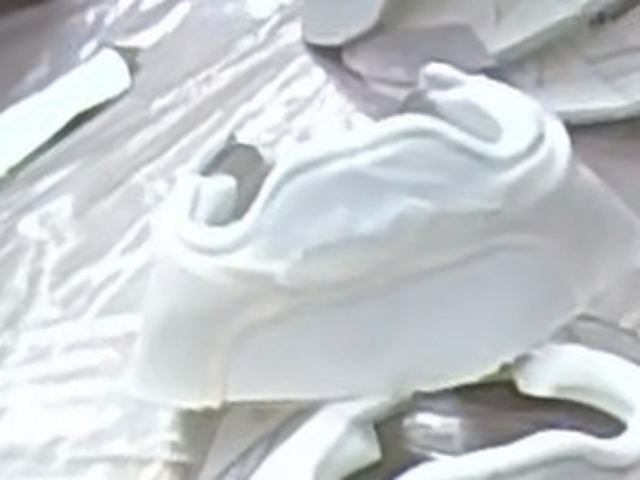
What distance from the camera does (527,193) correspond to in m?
0.56

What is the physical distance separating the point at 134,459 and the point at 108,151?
20.6 centimetres

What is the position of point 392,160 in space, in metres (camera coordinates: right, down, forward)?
(0.023, -0.025, 0.547)

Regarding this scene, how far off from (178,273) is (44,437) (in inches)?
5.52

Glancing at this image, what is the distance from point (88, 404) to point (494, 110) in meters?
0.21

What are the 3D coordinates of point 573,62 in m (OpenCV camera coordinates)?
(0.119, -0.083, 0.801)

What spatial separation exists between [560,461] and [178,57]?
0.44 metres

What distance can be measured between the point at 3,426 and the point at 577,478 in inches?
10.35

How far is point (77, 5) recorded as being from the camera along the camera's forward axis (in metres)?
0.94

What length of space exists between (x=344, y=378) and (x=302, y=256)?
48mm

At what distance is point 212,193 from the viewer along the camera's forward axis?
0.59 metres

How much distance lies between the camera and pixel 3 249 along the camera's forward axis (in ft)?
2.53

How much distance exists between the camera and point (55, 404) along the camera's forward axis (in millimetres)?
694

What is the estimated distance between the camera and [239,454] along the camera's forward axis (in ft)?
2.10

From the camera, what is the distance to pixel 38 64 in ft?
2.97

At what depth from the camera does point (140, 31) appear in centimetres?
92.2

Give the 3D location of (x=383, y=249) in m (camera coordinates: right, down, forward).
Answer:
(0.020, 0.003, 0.550)

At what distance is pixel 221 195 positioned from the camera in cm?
59.3
